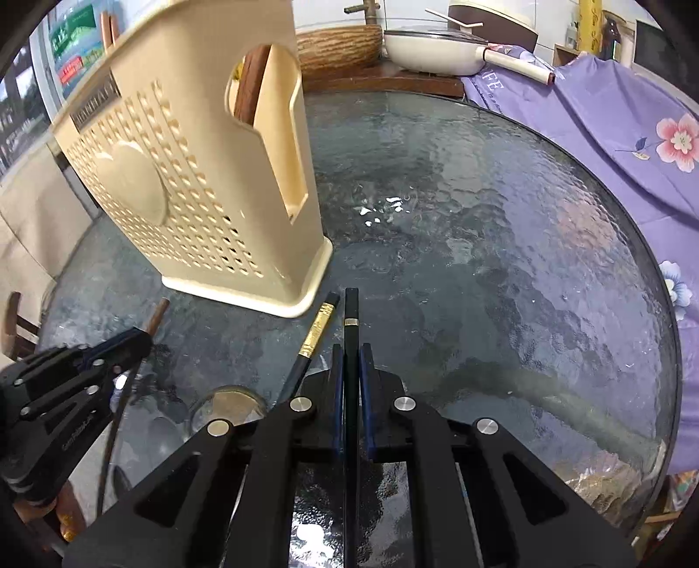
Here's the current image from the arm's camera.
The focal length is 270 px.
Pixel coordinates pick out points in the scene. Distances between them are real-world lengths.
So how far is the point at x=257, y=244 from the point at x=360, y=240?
approximately 3.6 inches
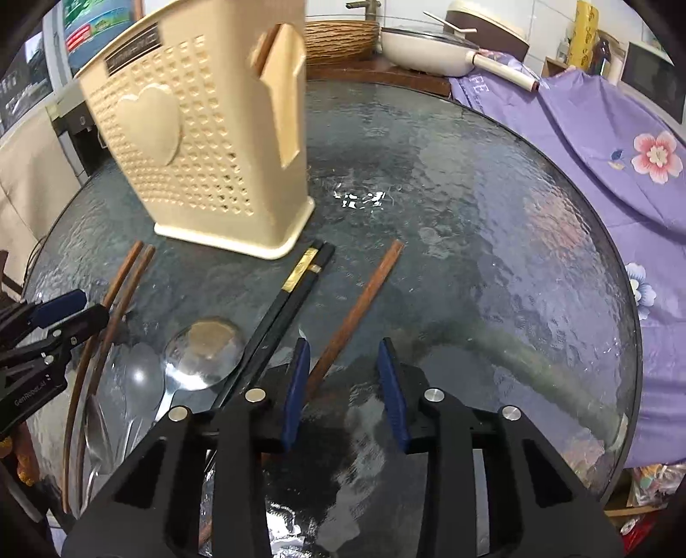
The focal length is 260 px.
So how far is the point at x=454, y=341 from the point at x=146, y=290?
approximately 8.1 inches
